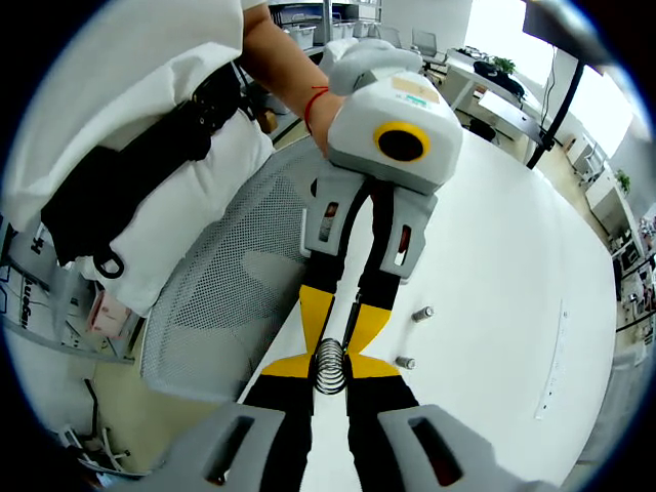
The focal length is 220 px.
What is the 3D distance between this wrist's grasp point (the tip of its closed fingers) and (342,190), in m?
0.104

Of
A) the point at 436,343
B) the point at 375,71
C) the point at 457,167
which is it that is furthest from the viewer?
the point at 457,167

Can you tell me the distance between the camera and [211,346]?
24.8 cm

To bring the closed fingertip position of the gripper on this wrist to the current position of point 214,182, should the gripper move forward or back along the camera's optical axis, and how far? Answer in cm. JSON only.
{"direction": "forward", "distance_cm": 4.6}

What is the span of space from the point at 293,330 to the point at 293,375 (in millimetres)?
240

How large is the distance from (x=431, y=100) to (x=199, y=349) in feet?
1.114

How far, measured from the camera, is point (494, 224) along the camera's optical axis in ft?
1.239

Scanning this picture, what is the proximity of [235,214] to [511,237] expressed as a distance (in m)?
0.546

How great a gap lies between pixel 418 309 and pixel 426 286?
4.1 centimetres

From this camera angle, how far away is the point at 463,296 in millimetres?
320

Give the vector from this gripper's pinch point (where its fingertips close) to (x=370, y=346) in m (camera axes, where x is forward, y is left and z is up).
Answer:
(0.172, -0.053, -0.076)

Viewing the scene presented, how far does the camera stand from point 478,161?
0.465 metres

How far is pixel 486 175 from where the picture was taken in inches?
17.39

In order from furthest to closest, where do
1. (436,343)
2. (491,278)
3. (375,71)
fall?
(491,278) > (436,343) > (375,71)

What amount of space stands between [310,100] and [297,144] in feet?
0.389

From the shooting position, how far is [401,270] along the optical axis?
0.437ft

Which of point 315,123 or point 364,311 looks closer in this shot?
point 364,311

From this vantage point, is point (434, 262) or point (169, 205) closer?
point (169, 205)

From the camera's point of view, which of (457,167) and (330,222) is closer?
(330,222)

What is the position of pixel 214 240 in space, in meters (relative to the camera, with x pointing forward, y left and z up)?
(0.250, 0.151, 0.018)

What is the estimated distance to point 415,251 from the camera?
135 millimetres

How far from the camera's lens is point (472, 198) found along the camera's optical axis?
1.337 ft

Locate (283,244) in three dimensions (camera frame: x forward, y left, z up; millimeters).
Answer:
(333, 76, 15)

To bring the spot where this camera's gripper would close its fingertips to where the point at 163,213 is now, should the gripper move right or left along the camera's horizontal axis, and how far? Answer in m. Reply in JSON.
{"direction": "left", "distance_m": 0.141}

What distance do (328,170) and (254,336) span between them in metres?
0.281

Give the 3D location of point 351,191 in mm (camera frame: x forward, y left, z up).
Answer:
(137, -13, 41)

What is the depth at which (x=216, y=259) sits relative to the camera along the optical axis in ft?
0.842
